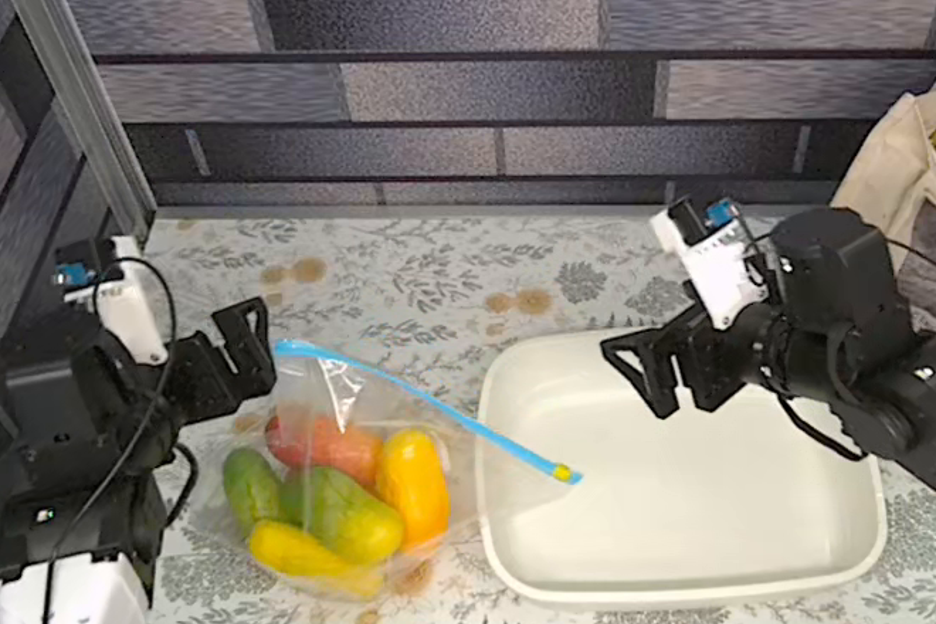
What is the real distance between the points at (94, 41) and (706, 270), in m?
0.763
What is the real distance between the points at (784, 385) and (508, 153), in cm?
61.6
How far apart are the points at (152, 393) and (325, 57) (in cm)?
54.0
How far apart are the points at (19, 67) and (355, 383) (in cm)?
55.1
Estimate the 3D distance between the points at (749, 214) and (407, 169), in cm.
41.6
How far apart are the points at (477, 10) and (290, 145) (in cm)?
29.3
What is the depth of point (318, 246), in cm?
121.3
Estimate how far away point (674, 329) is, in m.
0.700
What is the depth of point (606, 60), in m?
1.124
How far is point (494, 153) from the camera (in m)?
1.214
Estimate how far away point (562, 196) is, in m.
1.265
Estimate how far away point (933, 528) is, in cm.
97.5
